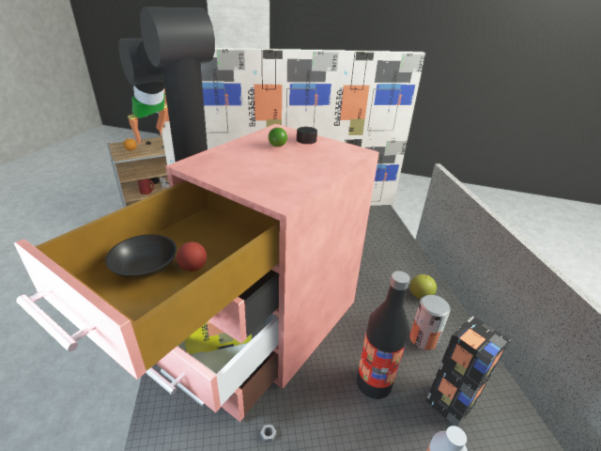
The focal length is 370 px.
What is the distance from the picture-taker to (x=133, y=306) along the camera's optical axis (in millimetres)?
508

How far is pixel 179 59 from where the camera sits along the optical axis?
0.707m

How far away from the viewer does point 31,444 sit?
144.8cm

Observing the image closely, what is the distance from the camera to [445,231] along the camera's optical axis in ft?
4.393

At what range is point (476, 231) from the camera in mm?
1159

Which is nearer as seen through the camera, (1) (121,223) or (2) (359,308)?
(1) (121,223)

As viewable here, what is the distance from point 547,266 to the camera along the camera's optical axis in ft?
2.931

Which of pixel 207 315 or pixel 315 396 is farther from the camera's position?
pixel 315 396

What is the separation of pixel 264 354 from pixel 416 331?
0.378 m

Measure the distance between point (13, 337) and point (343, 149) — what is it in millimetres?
2045

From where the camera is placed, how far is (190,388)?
62.1cm

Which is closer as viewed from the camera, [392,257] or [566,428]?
[566,428]

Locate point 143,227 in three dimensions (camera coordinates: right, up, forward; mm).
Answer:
(-270, -4, 627)

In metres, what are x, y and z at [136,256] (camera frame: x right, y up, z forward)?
(-0.265, -0.049, 0.591)

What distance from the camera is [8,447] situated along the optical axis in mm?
1436

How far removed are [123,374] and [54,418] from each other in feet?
0.961

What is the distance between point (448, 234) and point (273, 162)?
87.4cm
